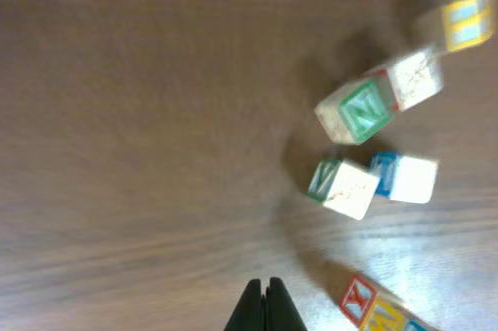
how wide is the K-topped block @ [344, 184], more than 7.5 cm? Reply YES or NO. NO
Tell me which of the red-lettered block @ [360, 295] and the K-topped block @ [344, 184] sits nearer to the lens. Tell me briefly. Pretty sure it's the K-topped block.
